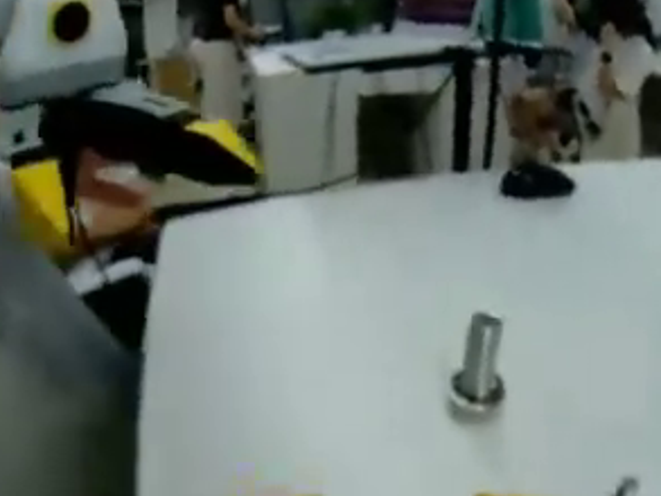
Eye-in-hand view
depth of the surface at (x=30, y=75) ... 204 millimeters.
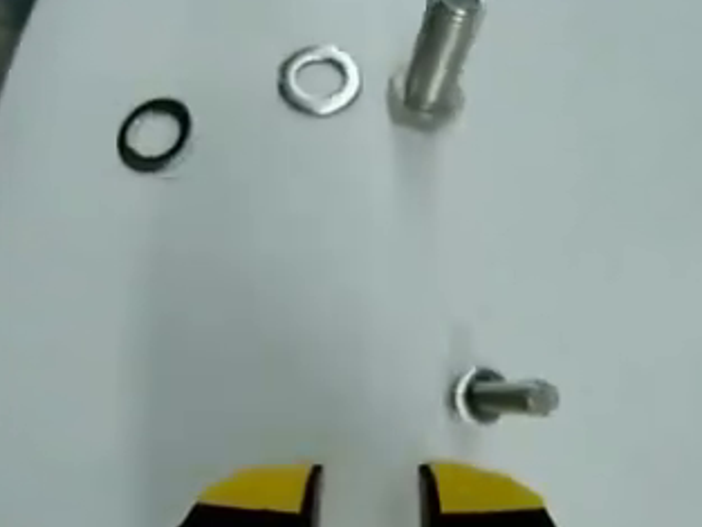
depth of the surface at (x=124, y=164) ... 177 millimeters.
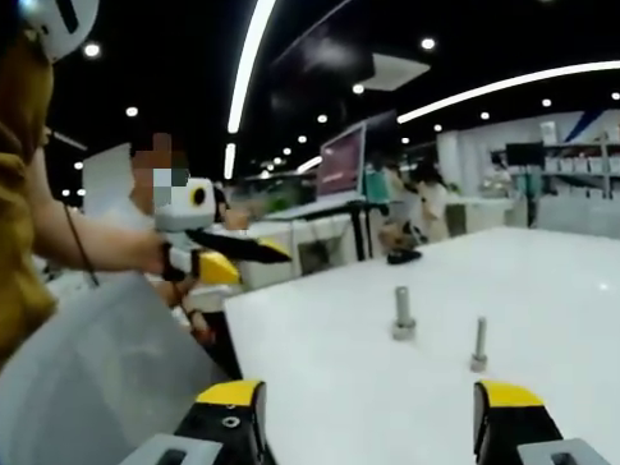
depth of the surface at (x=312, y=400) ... 228 millimeters.
